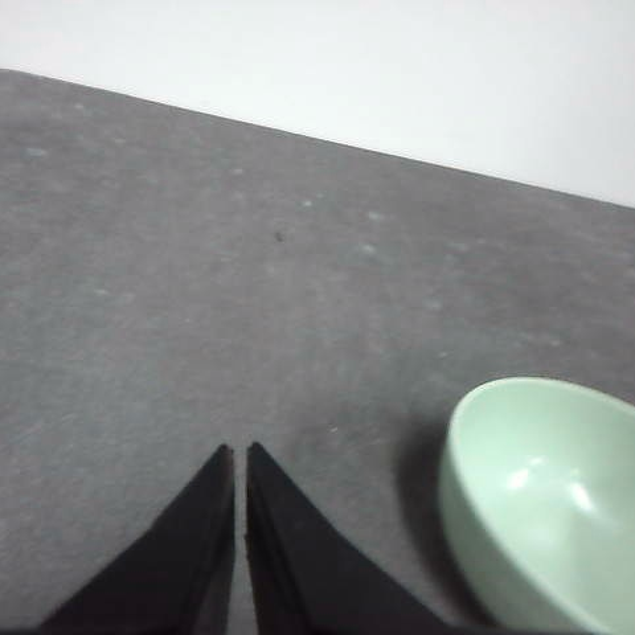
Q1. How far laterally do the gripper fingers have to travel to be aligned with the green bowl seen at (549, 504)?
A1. 14.8 centimeters to the right

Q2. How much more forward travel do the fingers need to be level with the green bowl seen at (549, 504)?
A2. 13.7 centimeters

